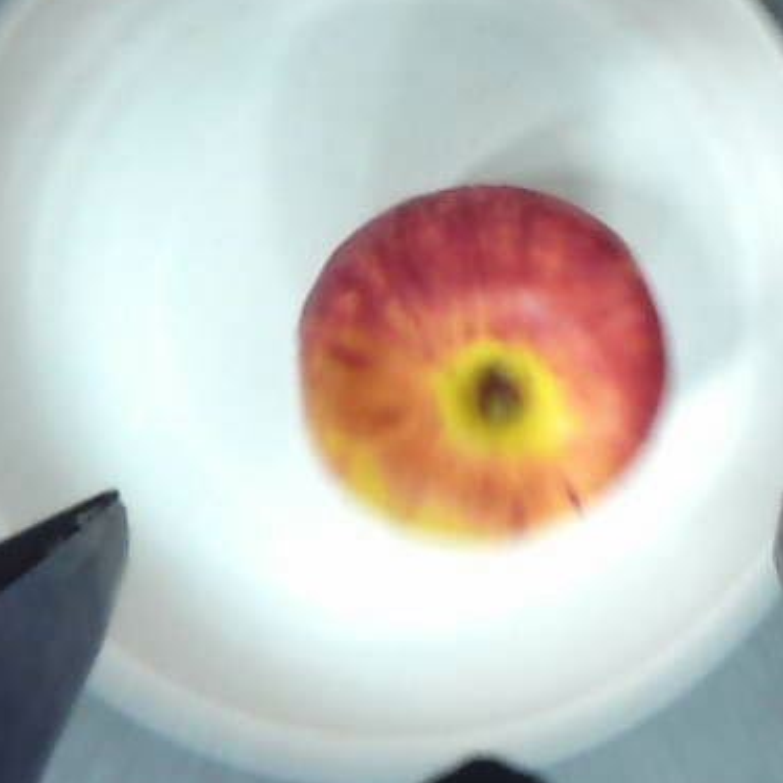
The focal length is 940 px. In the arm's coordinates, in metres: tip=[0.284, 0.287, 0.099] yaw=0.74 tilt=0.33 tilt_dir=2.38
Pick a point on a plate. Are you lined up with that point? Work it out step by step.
Plate: pixel (304, 34)
Going straight down, the gripper lands at: (474, 481)
Offset right in the image: about -0.040 m
Offset up in the image: about 0.089 m
Image right, in the arm's axes = (cos(yaw), sin(yaw)) = (cos(0.74), sin(0.74)) = (0.738, 0.674)
Image up, in the arm's axes = (-sin(yaw), cos(yaw)) = (-0.674, 0.738)
Move = offset right * image right + offset up * image up = -0.040 * (0.738, 0.674) + 0.089 * (-0.674, 0.738) = (-0.090, 0.039) m
Target = tip + move = (0.284, 0.287) + (-0.090, 0.039) = (0.194, 0.326) m
Length of the move = sqrt((-0.090)^2 + 0.039^2) = 0.098 m
Lined up (within 0.02 m)? 0.098 >= 0.02, so no
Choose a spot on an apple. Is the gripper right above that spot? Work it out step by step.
Apple: pixel (482, 348)
Going straight down, the gripper lands at: (474, 481)
Offset right in the image: about 0.001 m
Offset up in the image: about 0.023 m
Image right, in the arm's axes = (cos(yaw), sin(yaw)) = (cos(0.74), sin(0.74)) = (0.738, 0.674)
Image up, in the arm's axes = (-sin(yaw), cos(yaw)) = (-0.674, 0.738)
Move = offset right * image right + offset up * image up = 0.001 * (0.738, 0.674) + 0.023 * (-0.674, 0.738) = (-0.015, 0.018) m
Target = tip + move = (0.284, 0.287) + (-0.015, 0.018) = (0.269, 0.305) m
Length of the move = sqrt((-0.015)^2 + 0.018^2) = 0.023 m
Lined up (within 0.02 m)? 0.023 >= 0.02, so no
